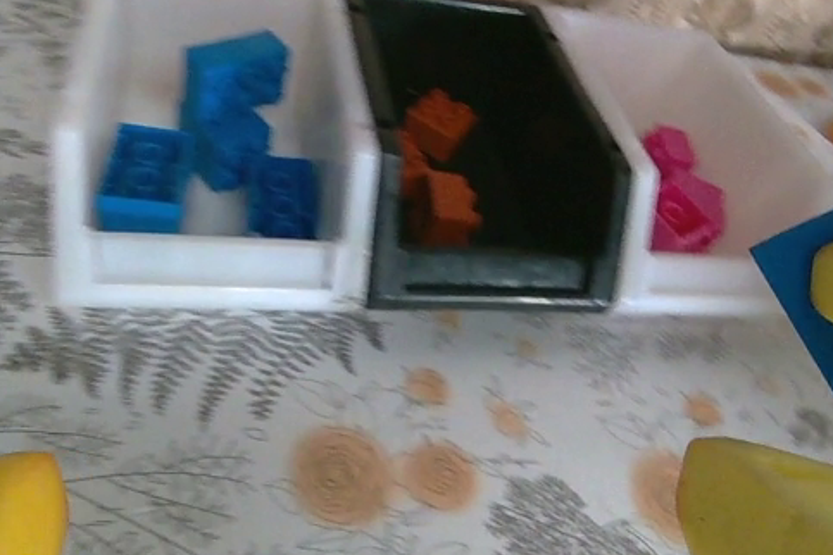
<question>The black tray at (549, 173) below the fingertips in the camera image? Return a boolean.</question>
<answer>False</answer>
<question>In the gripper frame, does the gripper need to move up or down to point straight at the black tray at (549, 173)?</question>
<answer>Down</answer>
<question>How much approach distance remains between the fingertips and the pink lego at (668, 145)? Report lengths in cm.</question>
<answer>Approximately 32 centimeters</answer>
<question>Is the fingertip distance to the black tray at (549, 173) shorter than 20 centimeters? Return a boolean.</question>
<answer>False</answer>
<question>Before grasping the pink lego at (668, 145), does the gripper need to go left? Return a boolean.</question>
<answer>False</answer>
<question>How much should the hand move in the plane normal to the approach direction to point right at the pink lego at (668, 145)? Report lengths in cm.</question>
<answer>19 centimeters to the right, then 6 centimeters down</answer>
